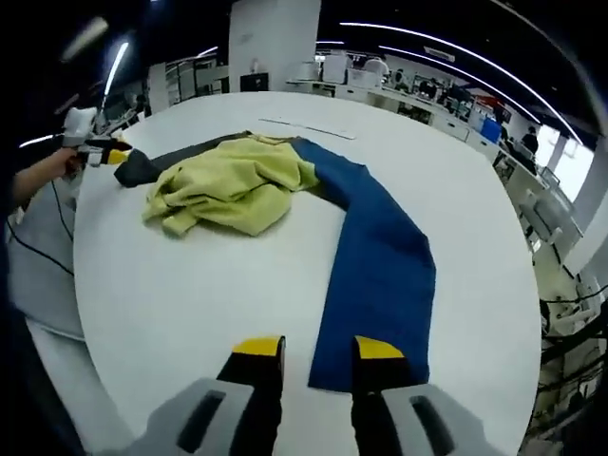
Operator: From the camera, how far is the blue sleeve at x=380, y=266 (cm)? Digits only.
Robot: 17.5
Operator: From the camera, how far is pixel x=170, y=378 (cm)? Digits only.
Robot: 9.7
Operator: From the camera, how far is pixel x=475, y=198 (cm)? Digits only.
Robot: 30.3
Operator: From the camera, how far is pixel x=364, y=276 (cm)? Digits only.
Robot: 16.7
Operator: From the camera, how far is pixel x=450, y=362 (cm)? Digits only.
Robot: 12.0
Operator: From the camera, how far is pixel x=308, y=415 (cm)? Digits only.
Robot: 9.8
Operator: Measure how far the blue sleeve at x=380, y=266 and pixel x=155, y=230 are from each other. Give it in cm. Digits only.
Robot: 26.5
